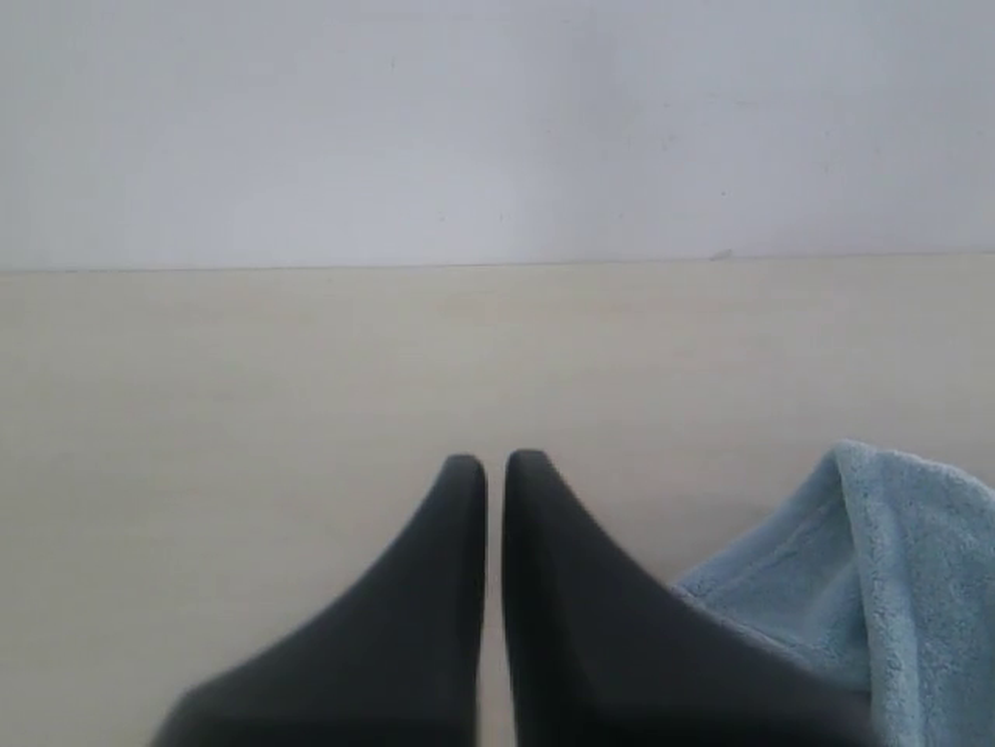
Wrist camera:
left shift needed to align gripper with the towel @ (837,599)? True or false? false
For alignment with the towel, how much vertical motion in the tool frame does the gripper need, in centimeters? down: 17.1cm
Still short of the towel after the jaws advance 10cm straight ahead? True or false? true
